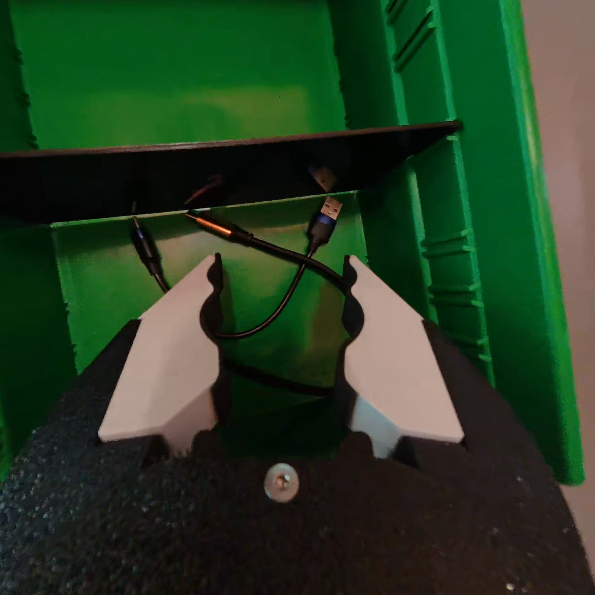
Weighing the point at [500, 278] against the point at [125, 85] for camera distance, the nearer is the point at [500, 278].
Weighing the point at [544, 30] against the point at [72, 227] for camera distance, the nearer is the point at [72, 227].
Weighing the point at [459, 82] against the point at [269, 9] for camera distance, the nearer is the point at [459, 82].
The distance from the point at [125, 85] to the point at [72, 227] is 3 in.
